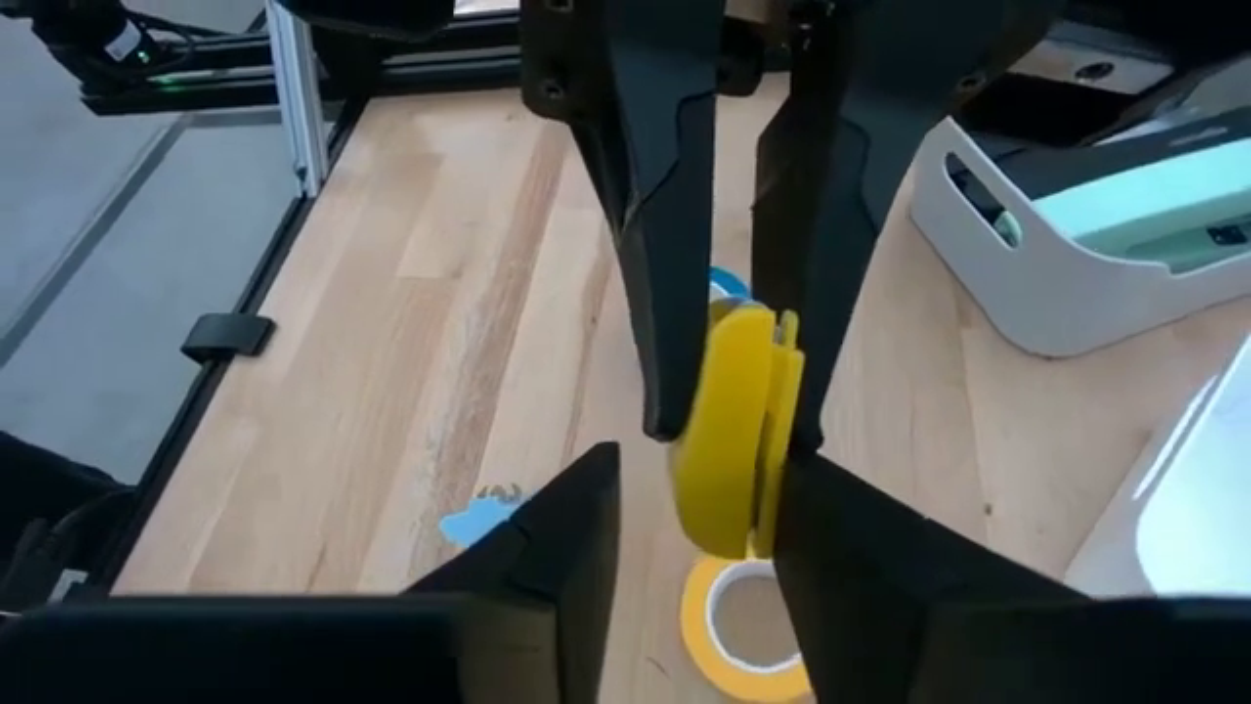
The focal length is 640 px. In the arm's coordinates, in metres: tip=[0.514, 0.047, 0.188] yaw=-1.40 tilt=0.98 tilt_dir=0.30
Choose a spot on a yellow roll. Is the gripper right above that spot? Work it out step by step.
Yellow roll: pixel (743, 626)
Where the gripper would land: (690, 463)
Offset right in the image ≈ 0.002 m
Offset up in the image ≈ 0.011 m, ignoring height (the point only appears below the landing spot because of the viewpoint)
Image right, in the arm's axes = (cos(yaw), sin(yaw)) = (cos(-1.40), sin(-1.40)) = (0.170, -0.985)
Image up, in the arm's axes = (-sin(yaw), cos(yaw)) = (0.985, 0.170)
Move = offset right × image right + offset up × image up = 0.002 × (0.170, -0.985) + 0.011 × (0.985, 0.170) = (0.011, 0.000) m
Goal = tip + move = (0.514, 0.047) + (0.011, 0.000) = (0.525, 0.047) m
Distance to move = √(0.011² + 0.000²) = 0.011 m
Lined up (within 0.02 m)? 0.011 < 0.02, so yes
